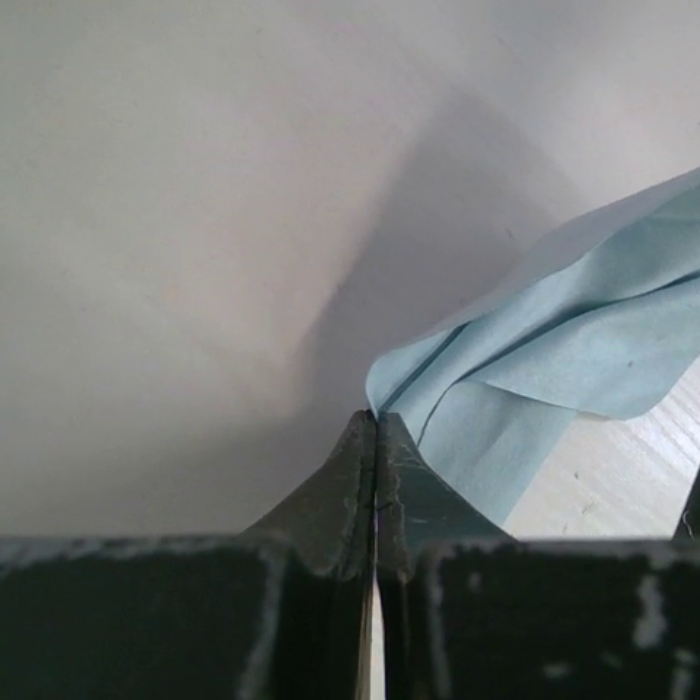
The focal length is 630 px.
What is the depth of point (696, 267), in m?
0.183
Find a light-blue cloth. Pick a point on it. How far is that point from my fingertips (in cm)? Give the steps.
Where the fingertips would meet: pixel (376, 428), depth ≈ 14.9 cm
Light-blue cloth: pixel (632, 285), depth ≈ 18.1 cm
Forward = object depth - fingertip depth = 18.1 - 14.9 = 3.2 cm
Right of the fingertips ≈ 7.3 cm
Down from the fingertips ≈ -3.8 cm
Straight-line distance = sqrt(forward^2 + right^2 + down^2) = sqrt(3.2^2 + 7.3^2 + (-3.8)^2) = 8.8 cm
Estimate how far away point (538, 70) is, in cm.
20.0
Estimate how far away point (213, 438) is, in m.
0.139
